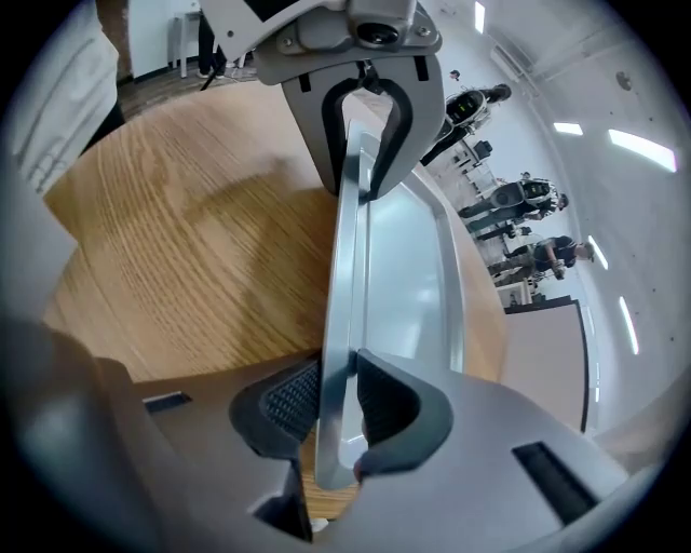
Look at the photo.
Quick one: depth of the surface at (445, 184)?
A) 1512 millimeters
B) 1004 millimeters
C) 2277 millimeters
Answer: C
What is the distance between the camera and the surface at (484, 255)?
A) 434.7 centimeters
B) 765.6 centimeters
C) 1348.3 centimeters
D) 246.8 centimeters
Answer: D
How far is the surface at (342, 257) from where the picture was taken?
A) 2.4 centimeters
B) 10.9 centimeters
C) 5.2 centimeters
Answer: B
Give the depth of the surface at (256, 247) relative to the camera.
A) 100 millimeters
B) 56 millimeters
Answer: A
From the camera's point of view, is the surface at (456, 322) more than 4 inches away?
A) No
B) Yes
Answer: B
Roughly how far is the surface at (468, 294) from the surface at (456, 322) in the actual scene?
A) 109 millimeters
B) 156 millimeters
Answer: A
